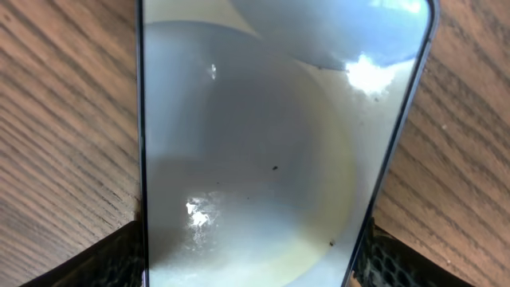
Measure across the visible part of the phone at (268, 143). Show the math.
Physical size ≈ 8.4 cm
Edges: (139, 143), (395, 143)
Size in pixels = 395 - 139 = 256 px
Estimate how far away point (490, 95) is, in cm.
8.3
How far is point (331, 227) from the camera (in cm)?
9.0
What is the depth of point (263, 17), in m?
0.070
